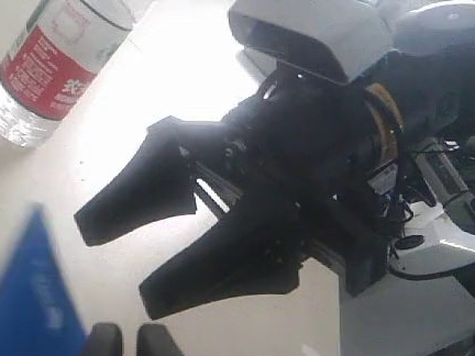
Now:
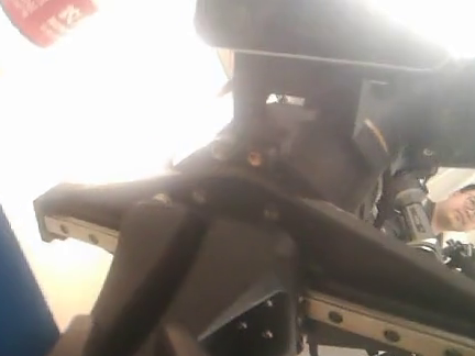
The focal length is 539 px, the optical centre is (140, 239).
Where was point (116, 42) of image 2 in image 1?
[130, 85]
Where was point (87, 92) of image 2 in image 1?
[110, 141]
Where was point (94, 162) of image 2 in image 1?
hidden
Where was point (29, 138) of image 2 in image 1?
[63, 200]
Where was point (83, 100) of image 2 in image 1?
[107, 150]
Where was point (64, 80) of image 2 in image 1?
[86, 138]
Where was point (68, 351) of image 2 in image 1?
on the gripper
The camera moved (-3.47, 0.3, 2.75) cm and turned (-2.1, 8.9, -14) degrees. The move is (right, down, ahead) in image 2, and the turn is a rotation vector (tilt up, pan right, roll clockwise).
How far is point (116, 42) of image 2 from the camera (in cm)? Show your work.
Same point in image 1: (130, 85)
Lens distortion: small
Without the rotation = (130, 85) rotated by (2.1, -8.9, 14) degrees = (87, 54)
Shift in x = 87 - 116 = -29 px
Pixels from centre = 87 - 140 = -53 px
Depth = (focal length · move right - pixels from centre · move ahead) / shift = (539 · (-3.47) - (-53) · 2.75) / (-29) = (-1870.33 - (-145.75)) / (-29) = -1724.58 / (-29) = 59.5 cm
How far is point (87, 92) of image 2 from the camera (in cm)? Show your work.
Same point in image 1: (110, 141)
Lens distortion: small
Without the rotation = (110, 141) rotated by (2.1, -8.9, 14) degrees = (53, 104)
Shift in x = 53 - 87 = -34 px
Pixels from centre = 53 - 140 = -87 px
Depth = (focal length · move right - pixels from centre · move ahead) / shift = (539 · (-3.47) - (-87) · 2.75) / (-34) = (-1870.33 - (-239.25)) / (-34) = -1631.08 / (-34) = 48.0 cm
